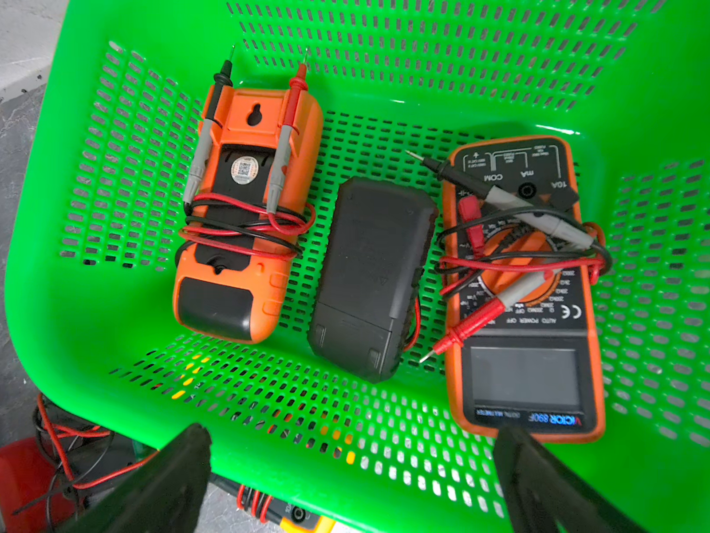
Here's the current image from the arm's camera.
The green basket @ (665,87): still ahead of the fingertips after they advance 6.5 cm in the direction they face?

Yep.

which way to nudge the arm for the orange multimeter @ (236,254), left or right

Left, no doubt.

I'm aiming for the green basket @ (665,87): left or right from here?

Hmm, right.

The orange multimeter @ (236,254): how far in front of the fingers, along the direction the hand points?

Roughly 4.6 in.

